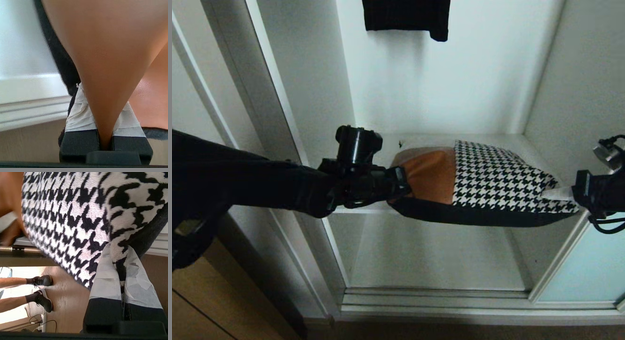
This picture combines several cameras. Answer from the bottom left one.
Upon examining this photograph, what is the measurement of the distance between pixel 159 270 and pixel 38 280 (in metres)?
1.200

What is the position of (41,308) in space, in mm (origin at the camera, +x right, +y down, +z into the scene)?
(-416, 529, 1577)

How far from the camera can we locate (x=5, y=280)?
137.5 centimetres

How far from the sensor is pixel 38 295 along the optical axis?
1513 mm

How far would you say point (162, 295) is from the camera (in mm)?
662

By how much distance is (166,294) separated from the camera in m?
0.646

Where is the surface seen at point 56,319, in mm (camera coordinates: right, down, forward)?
(-236, 560, 1352)

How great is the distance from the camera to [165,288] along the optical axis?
65.2 centimetres

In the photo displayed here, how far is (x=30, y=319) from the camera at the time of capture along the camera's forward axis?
5.447ft

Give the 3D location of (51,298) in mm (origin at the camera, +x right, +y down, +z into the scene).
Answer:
(-298, 393, 1450)

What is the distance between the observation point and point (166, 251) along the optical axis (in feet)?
1.963

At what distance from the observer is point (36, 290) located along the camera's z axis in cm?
170.7

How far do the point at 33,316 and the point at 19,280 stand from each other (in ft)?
1.621

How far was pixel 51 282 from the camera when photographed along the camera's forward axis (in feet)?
4.789
